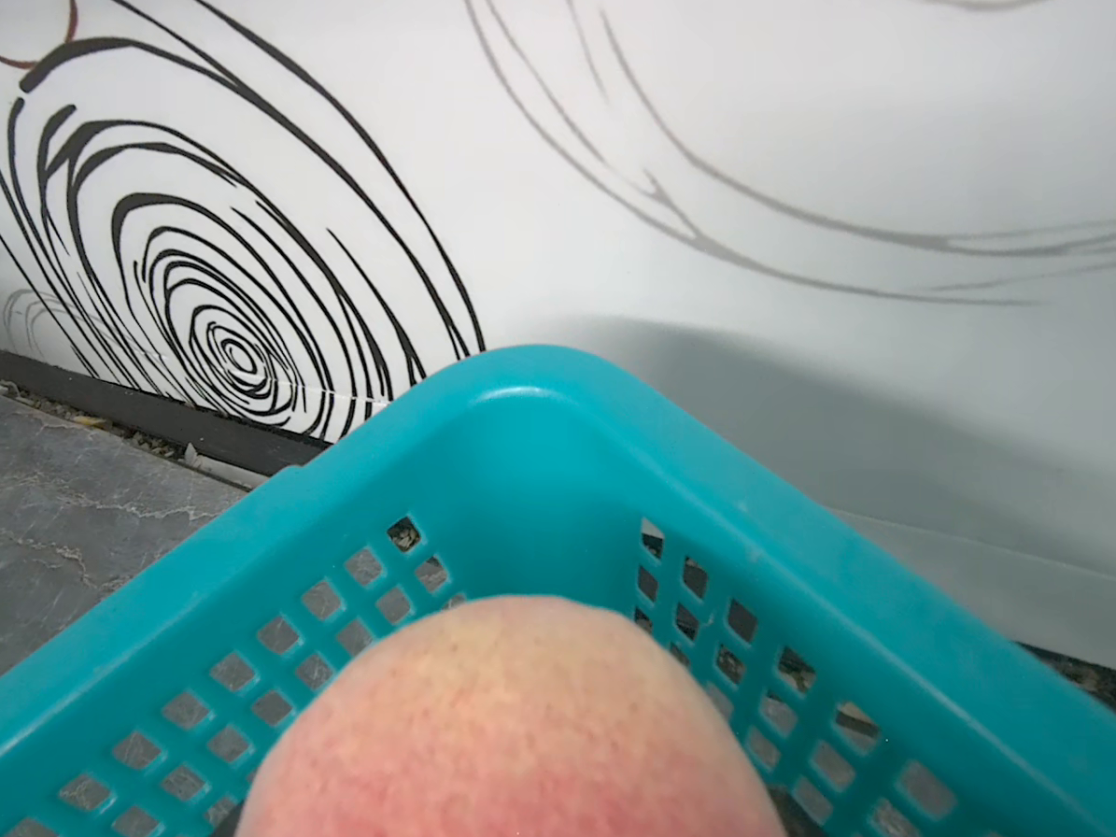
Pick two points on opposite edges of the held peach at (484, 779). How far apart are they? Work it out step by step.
Physical size: about 5.8 cm
Opposite edges: (254, 779), (760, 779)
Apparent size = 760 - 254 = 506 px
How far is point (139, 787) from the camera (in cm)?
12.5
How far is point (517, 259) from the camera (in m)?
0.20
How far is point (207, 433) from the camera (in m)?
0.35
